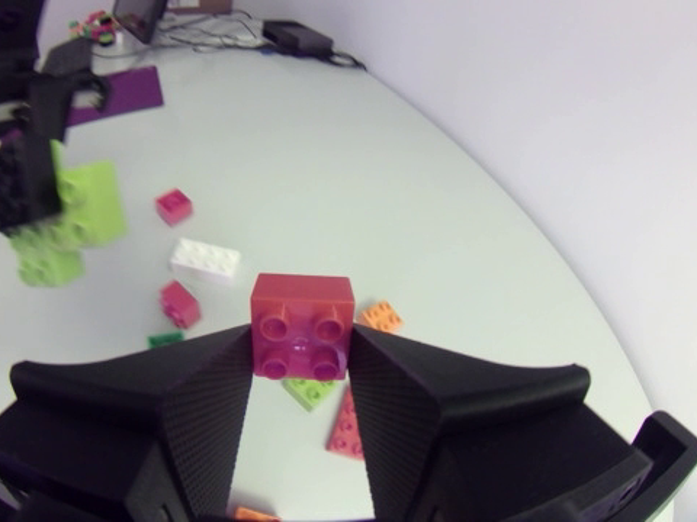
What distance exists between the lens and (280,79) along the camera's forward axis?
2.099 ft

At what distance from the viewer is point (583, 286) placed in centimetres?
47.5

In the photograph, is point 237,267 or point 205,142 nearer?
point 237,267

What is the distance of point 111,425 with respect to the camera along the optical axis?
3.3 centimetres

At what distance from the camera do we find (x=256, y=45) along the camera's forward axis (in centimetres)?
75.3

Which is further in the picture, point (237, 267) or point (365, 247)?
point (365, 247)

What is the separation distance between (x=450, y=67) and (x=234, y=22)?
2.770 feet

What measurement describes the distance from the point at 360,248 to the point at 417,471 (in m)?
0.338

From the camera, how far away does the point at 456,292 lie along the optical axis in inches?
15.04

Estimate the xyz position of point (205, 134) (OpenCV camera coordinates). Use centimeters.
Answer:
(-21.6, -19.5, 44.7)

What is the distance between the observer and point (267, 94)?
572 millimetres

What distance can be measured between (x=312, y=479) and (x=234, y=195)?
1.056 ft

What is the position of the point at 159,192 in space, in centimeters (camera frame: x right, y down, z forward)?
(-23.1, -8.4, 35.2)

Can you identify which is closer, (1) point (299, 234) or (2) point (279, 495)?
(2) point (279, 495)

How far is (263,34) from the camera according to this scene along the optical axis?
841 millimetres

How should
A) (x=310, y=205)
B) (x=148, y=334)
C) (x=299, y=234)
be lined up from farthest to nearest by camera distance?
1. (x=310, y=205)
2. (x=299, y=234)
3. (x=148, y=334)

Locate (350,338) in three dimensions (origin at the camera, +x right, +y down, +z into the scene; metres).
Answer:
(0.001, 0.024, 0.099)

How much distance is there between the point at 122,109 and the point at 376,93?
0.551 m

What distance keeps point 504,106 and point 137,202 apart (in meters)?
0.629

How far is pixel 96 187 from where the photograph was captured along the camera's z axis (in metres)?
0.092

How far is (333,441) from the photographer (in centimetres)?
23.4

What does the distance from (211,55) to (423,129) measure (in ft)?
1.828

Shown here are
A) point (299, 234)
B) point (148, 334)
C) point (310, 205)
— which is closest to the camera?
point (148, 334)
